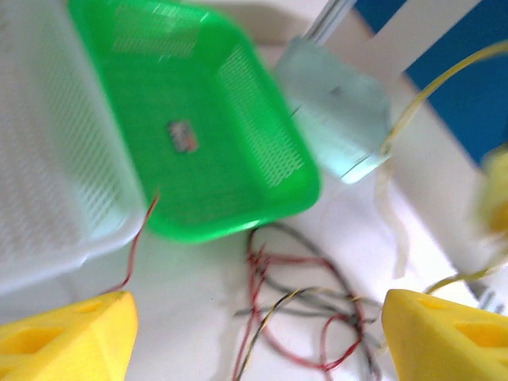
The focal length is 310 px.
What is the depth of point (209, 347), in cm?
35.4
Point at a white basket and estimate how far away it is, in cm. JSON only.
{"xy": [71, 200], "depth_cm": 35.2}
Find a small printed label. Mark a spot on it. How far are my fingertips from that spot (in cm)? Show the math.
Where the fingertips would meet: pixel (259, 306), depth ≈ 9.4 cm
Small printed label: pixel (180, 130), depth ≈ 47.7 cm
Ahead = object depth − fingertip depth = 47.7 − 9.4 = 38.3 cm
Right of the fingertips ≈ -11.4 cm
Down from the fingertips ≈ -12.6 cm
Distance = √(ahead² + right² + down²) = √(38.3² + (-11.4)² + (-12.6)²) = 41.9 cm
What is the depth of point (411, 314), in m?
0.078
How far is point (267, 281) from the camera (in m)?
0.429
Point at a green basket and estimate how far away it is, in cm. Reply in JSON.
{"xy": [214, 142], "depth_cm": 50.0}
